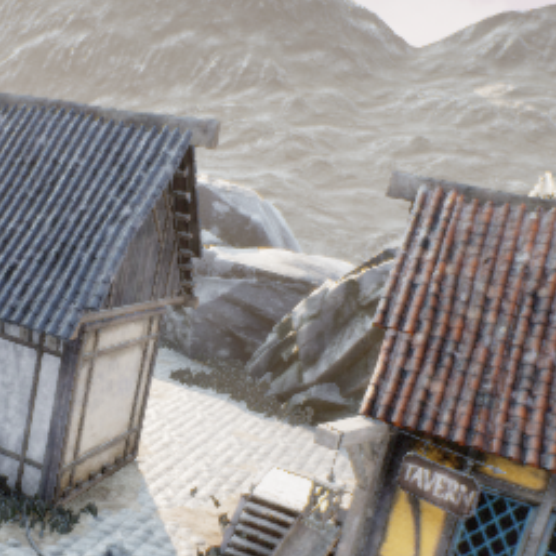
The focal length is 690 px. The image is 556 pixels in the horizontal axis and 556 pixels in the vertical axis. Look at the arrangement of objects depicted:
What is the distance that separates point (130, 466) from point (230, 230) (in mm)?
21152

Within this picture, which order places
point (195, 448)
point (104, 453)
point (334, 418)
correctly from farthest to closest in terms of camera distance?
point (334, 418)
point (195, 448)
point (104, 453)

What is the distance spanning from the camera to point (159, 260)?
1168 centimetres

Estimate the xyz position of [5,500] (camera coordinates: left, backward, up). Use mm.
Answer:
(4060, -9537, -3336)

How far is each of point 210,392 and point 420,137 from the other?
67271 mm

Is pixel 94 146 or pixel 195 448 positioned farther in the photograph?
pixel 195 448

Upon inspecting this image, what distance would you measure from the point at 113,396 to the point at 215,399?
689cm

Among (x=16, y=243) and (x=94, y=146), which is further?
(x=94, y=146)

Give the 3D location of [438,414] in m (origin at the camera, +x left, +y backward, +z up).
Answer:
(-1.76, -8.56, -1.61)

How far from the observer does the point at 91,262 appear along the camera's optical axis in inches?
365

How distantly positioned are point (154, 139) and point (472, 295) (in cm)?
500

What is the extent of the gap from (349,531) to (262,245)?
23855 mm

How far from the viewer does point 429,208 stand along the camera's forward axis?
410 inches

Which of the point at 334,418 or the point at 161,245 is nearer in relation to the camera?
the point at 161,245

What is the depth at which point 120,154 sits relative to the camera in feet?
34.4

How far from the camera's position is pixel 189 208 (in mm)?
11746

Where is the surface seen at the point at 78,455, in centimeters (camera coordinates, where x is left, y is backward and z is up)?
(313, -1034, -280)

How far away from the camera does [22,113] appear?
1116 centimetres

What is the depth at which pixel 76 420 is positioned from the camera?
9.99 meters

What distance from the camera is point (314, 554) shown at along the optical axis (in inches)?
389

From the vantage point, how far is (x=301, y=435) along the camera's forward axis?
16.6 m

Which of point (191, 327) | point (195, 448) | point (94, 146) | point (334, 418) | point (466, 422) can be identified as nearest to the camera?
point (466, 422)

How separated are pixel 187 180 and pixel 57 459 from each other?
193 inches
